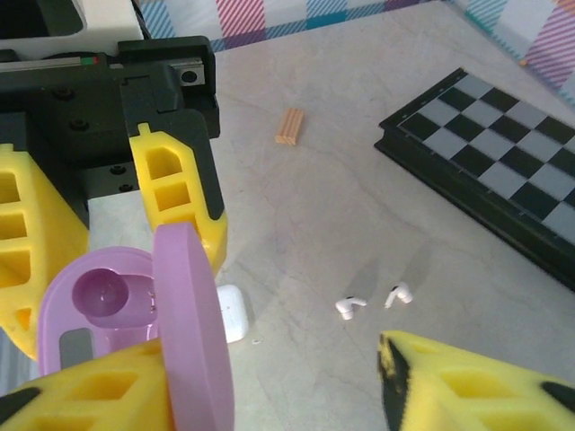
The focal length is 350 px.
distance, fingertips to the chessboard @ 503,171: 422 mm
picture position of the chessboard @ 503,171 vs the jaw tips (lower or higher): higher
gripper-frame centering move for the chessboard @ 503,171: right 257 mm, down 62 mm
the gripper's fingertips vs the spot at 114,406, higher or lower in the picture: higher
